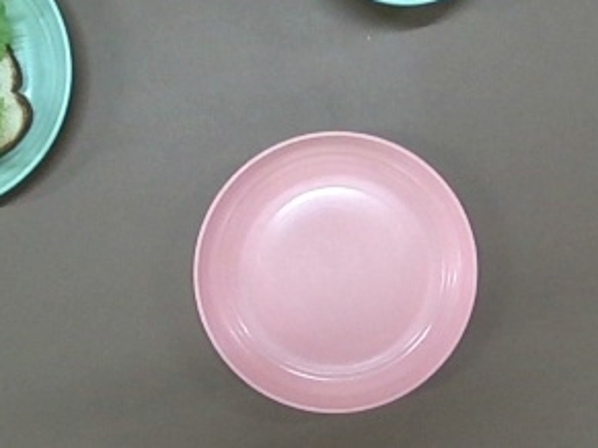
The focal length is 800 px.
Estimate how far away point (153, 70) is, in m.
0.562
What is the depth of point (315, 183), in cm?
56.5
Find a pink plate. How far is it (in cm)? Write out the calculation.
Position in the image: (338, 253)
Edge pixels: (236, 371), (435, 172)
Apparent size = sqrt((435 - 236)**2 + (371 - 172)**2) = 281 px
Real size ~ 19.7 cm
Depth = focal length * real size / apparent size = 800 * 19.7 / 281 = 56.1 cm
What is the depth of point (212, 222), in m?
0.550
